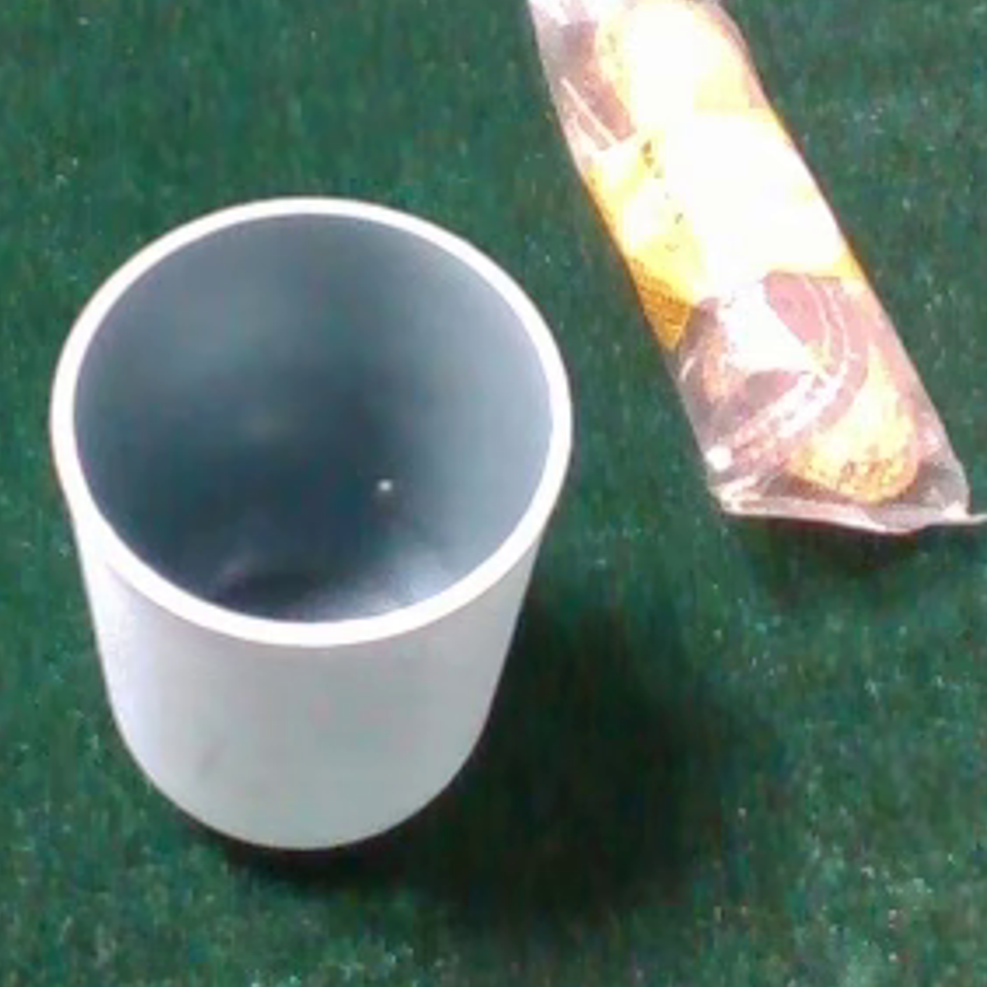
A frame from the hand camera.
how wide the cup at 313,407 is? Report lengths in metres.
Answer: 0.068
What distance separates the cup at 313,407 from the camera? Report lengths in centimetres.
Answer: 35.4
